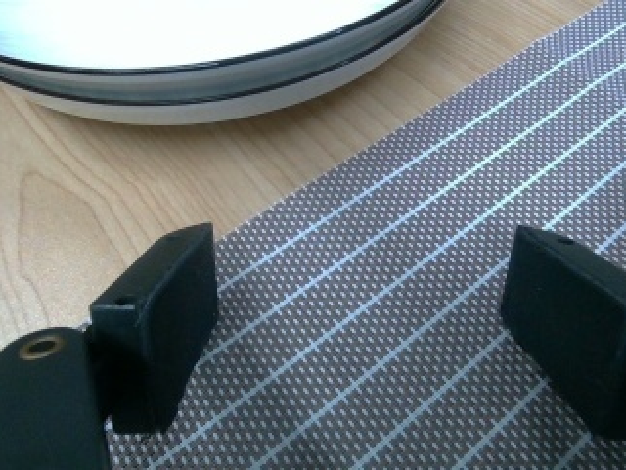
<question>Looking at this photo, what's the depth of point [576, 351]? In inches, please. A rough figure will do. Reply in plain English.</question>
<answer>From the viewpoint of this photo, point [576, 351] is 3 inches away.</answer>
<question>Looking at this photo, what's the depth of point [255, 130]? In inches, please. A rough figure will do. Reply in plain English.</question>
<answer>From the viewpoint of this photo, point [255, 130] is 5 inches away.</answer>
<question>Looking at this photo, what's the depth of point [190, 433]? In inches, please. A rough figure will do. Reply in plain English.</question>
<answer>From the viewpoint of this photo, point [190, 433] is 4 inches away.</answer>
